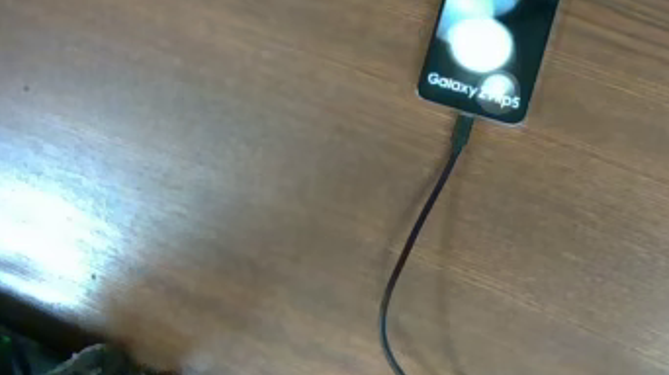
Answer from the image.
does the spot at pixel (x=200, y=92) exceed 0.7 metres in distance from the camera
no
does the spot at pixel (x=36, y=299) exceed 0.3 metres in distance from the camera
yes
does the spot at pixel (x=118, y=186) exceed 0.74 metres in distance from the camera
no
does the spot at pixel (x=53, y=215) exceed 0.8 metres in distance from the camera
no
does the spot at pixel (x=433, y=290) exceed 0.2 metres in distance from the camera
yes
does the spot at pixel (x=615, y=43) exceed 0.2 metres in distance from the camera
yes
